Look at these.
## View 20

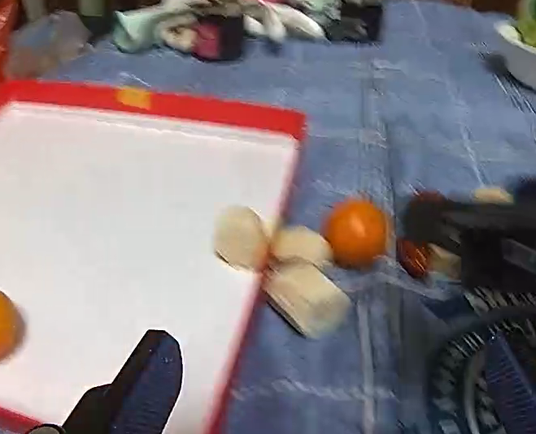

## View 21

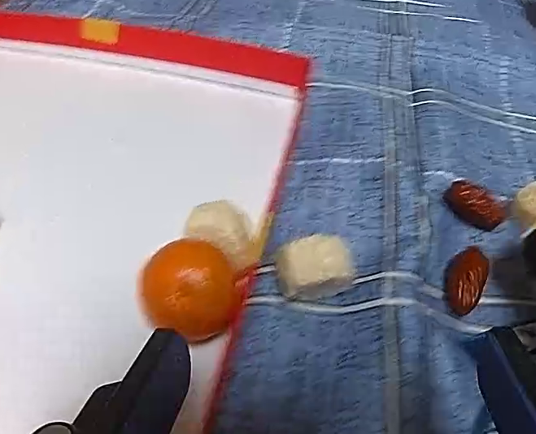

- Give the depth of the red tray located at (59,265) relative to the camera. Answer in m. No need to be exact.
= 0.19
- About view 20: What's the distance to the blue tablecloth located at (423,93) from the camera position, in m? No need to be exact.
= 0.44
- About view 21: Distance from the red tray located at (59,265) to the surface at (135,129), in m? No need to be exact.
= 0.09
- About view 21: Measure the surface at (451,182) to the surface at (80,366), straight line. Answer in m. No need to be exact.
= 0.19
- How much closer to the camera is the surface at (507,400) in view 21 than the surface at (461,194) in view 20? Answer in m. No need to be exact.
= 0.23
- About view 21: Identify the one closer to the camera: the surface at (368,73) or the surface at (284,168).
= surface at (284,168)
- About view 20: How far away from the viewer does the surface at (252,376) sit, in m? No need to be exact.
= 0.20
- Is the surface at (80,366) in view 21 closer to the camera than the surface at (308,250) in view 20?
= Yep.
